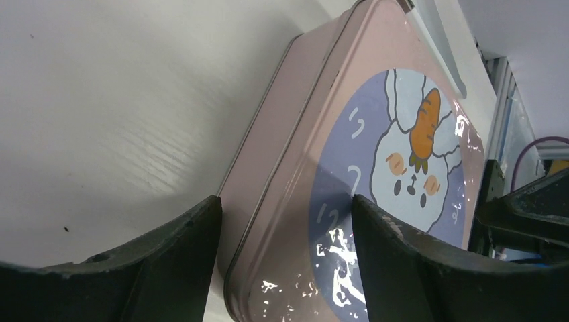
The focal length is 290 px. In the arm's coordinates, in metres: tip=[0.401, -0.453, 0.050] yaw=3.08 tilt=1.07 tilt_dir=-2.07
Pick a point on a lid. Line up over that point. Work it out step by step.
Lid: at (386, 144)
Spot straight below the gripper: (285, 198)
Offset right in the picture ≈ 0.055 m
Offset up in the picture ≈ 0.028 m
Picture right, in the arm's axes = (cos(yaw), sin(yaw)) = (cos(3.08), sin(3.08)) = (-0.998, 0.062)
Picture up, in the arm's axes = (-sin(yaw), cos(yaw)) = (-0.062, -0.998)
Move = offset right × picture right + offset up × picture up = 0.055 × (-0.998, 0.062) + 0.028 × (-0.062, -0.998) = (-0.057, -0.025) m
New position = tip + move = (0.401, -0.453) + (-0.057, -0.025) = (0.344, -0.478) m
Distance to move = √((-0.057)² + (-0.025)²) = 0.062 m
Lined up to begin with (within 0.02 m)? 0.062 ≥ 0.02, so no
